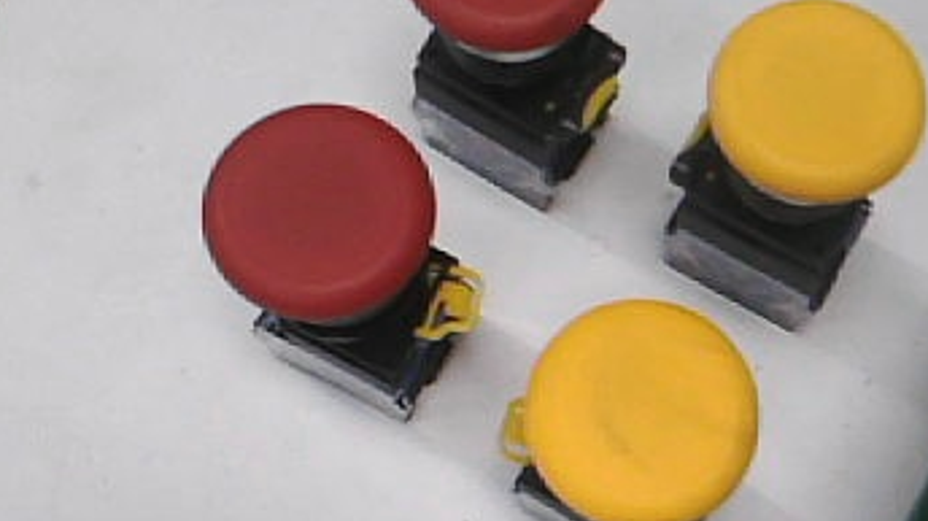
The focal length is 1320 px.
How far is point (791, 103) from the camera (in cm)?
22.8
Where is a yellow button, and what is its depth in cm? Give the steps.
Pixel: (818, 85)
Endpoints: (710, 101), (923, 101)
Apparent span = 923 - 710 = 213 px
Actual span: about 3.7 cm
Distance = focal length * actual span / apparent span = 1320 * 3.7 / 213 = 22.9 cm
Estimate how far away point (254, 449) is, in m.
0.282
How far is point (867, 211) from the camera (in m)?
0.274
